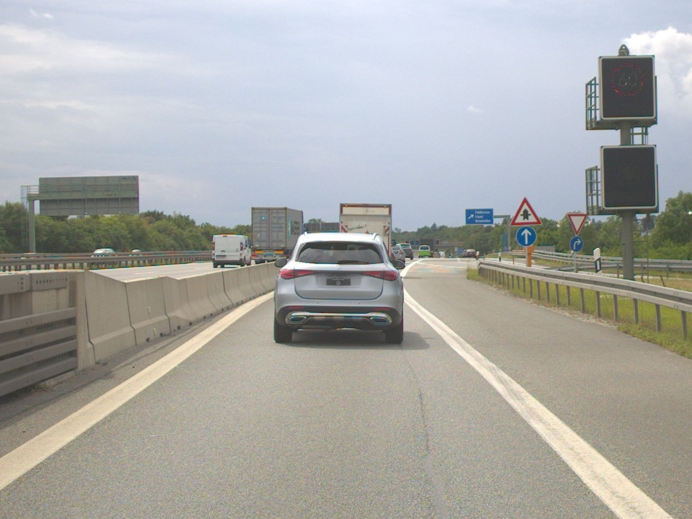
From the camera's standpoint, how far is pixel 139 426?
13.2m

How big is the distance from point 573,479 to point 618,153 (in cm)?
3149

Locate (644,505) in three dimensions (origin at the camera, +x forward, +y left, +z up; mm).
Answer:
(9515, -1722, -1413)

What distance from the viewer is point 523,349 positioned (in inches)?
891

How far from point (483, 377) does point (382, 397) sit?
9.25 feet

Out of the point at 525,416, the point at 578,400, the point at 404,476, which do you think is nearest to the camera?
the point at 404,476

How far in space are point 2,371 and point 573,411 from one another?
197 inches

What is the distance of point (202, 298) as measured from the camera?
30195 mm

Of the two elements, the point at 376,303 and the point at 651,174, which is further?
the point at 651,174

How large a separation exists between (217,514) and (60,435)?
12.8ft

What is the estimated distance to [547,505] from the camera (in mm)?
9429

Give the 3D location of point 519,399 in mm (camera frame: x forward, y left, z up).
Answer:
(15822, -1668, -1331)

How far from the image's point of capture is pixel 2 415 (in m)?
14.1

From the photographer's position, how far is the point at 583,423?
1378cm

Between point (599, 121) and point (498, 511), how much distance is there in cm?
3533

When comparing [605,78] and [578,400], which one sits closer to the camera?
[578,400]

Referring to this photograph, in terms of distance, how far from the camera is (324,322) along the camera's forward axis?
22.6 meters

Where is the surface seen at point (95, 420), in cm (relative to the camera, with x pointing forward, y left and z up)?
(1369, 207, -132)

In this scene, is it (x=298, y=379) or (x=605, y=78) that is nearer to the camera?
(x=298, y=379)

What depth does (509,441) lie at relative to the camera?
40.8 feet

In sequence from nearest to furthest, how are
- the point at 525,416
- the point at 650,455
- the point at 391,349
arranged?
the point at 650,455, the point at 525,416, the point at 391,349

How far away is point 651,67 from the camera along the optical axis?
4158cm

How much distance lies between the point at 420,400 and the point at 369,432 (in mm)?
2660
